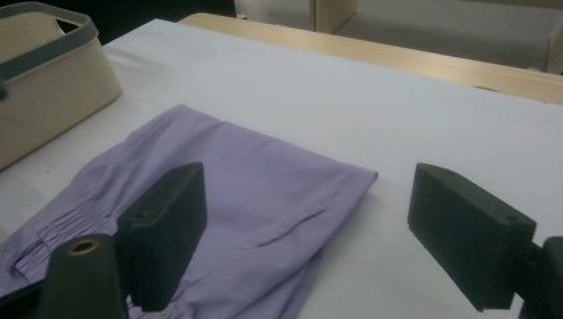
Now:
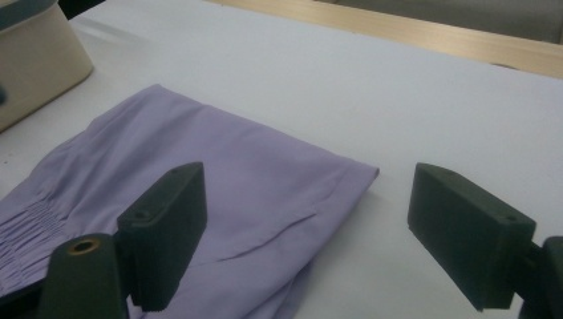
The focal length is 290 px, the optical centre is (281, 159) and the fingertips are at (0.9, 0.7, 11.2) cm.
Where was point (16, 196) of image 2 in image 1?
[63, 198]
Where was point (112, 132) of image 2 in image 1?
[146, 144]
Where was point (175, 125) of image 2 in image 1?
[200, 139]
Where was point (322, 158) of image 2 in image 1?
[327, 165]
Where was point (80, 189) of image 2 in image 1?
[120, 192]
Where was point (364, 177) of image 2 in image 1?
[365, 180]
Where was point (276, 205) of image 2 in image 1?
[288, 205]
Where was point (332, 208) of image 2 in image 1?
[338, 204]
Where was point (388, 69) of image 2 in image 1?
[384, 91]
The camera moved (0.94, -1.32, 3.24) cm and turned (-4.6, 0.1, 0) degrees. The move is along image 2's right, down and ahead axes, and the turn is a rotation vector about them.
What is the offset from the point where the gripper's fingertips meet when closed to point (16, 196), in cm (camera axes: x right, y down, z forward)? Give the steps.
Same point in image 1: (63, 198)
Lens distortion: small
Corrected for the turn = (63, 198) rotated by (4.6, -0.1, 0) degrees = (64, 175)
Parallax in x = 64 − 16 = 48 px
Pixels from centre = 64 − 281 = -217 px
Depth = (focal length × move right − pixels from centre × move ahead) / parallax = (290 × 0.94 − (-217) × 3.24) / 48 = (272.6 − (-703.08)) / 48 = 975.68 / 48 = 20.3 cm
Right of the camera ≈ -18.7 cm
Down from the camera ≈ 2.6 cm
Offset = (right, down, depth) − fingertips = (-18.7, 2.6, 20.3) − (0.9, 0.7, 11.2) = (-19.6, 1.9, 9.1) cm
Would closing now pinch that exact spot? no
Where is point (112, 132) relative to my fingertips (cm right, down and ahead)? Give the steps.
Same point in image 1: (146, 144)
Lens distortion: small
Corrected for the turn = (146, 144) rotated by (4.6, -0.1, 0) degrees = (144, 120)
Parallax in x = 144 − 112 = 32 px
Pixels from centre = 144 − 281 = -137 px
Depth = (focal length × move right − pixels from centre × move ahead) / parallax = (290 × 0.94 − (-137) × 3.24) / 32 = (272.6 − (-443.88)) / 32 = 716.48 / 32 = 22.4 cm
Right of the camera = (x − centre x) × depth / focal length = (112 − 281) × 22.4 / 290 = -13.1 cm
Down from the camera = (y − centre y) × depth / focal length = (132 − 159) × 22.4 / 290 = -2.1 cm
Offset = (right, down, depth) − fingertips = (-13.1, -2.1, 22.4) − (0.9, 0.7, 11.2) = (-14.0, -2.8, 11.2) cm
Would closing now pinch that exact spot? no
